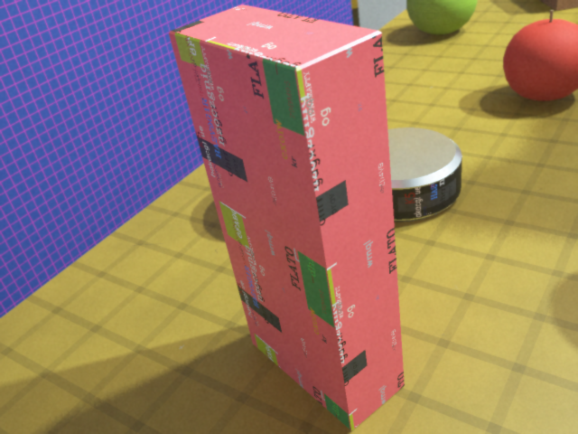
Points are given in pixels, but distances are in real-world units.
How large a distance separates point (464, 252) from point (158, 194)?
44.7 centimetres

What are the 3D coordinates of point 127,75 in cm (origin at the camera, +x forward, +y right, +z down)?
(64.8, -17.9, -15.7)

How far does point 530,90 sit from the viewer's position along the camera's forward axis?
1.671 ft

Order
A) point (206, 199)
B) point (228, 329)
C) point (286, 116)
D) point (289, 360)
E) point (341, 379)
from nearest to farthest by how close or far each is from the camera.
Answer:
point (286, 116)
point (341, 379)
point (289, 360)
point (228, 329)
point (206, 199)

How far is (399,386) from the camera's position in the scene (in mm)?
296

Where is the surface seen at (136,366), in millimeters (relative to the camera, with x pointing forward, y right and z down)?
(339, -89, 87)

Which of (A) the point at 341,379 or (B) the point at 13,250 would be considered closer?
(A) the point at 341,379

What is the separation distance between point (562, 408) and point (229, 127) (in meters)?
0.202

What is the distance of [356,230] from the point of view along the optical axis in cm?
22.7

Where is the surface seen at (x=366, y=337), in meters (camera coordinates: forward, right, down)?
(0.259, 0.034, 0.054)

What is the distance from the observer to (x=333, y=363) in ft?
0.855

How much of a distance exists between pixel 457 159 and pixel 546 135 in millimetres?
122

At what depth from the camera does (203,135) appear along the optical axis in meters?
0.256

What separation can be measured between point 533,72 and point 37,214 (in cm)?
48.7

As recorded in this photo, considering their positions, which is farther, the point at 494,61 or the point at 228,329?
the point at 494,61

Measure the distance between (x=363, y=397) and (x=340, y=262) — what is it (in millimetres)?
85

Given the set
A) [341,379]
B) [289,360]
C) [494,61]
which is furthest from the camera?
[494,61]

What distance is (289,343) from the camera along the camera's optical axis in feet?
0.959

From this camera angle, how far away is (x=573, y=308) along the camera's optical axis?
0.324 m

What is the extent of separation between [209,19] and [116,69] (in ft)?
1.410

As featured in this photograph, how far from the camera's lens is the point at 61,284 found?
416mm

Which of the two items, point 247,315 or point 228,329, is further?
point 228,329

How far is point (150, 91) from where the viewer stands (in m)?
0.680
